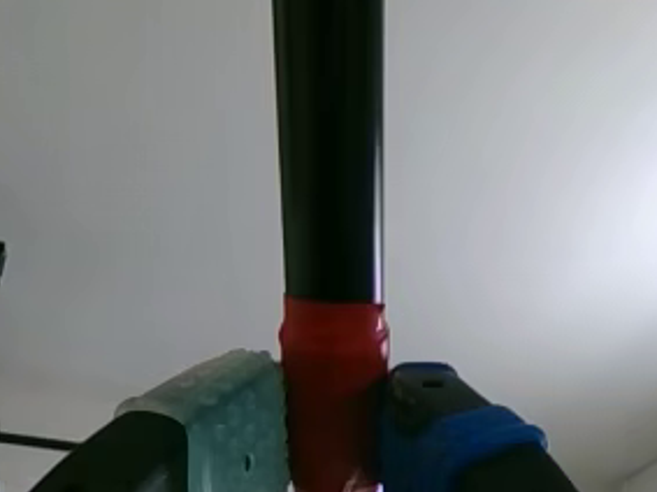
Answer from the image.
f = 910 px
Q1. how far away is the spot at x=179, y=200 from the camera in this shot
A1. 1.68 m

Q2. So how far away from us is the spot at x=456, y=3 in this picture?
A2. 1.30 m

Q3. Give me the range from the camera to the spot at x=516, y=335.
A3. 2.02 m

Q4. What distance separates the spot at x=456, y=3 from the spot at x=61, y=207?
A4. 0.83 m

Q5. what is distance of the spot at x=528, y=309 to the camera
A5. 1.93 m

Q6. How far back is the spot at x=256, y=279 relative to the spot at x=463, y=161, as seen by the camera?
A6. 0.32 m

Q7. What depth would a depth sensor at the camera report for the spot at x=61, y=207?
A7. 1.72 m

